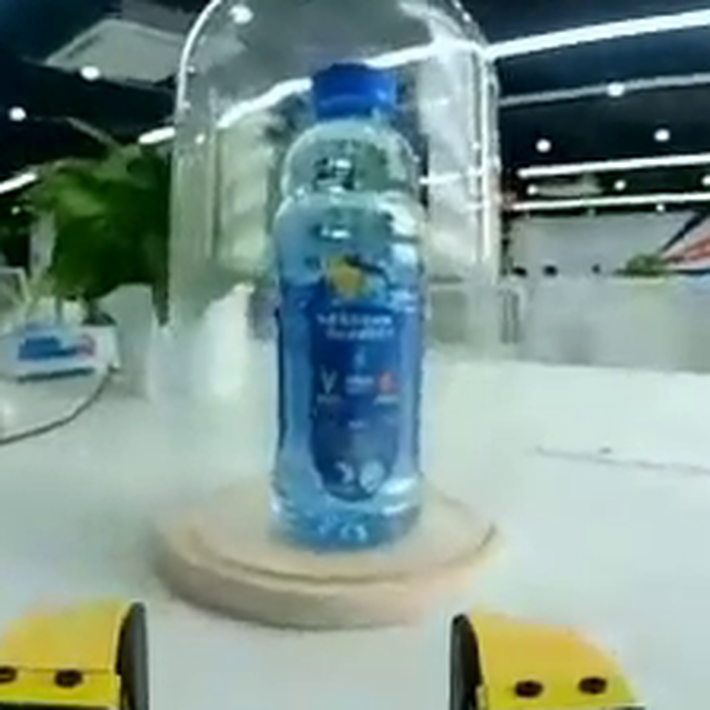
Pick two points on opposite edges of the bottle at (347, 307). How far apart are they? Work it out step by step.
Real size: about 5.9 cm
Edge pixels: (280, 307), (423, 307)
Size in pixels = 423 - 280 = 143 px
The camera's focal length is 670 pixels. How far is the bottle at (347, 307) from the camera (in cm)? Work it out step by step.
Depth = focal length * real size / size in pixels = 670 * 5.9 / 143 = 27.6 cm
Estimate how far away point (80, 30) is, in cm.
399.6
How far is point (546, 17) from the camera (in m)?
3.750
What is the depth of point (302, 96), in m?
0.285
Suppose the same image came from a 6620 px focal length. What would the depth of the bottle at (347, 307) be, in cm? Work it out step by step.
Depth = focal length * real size / size in pixels = 6620 * 5.9 / 143 = 273.1 cm
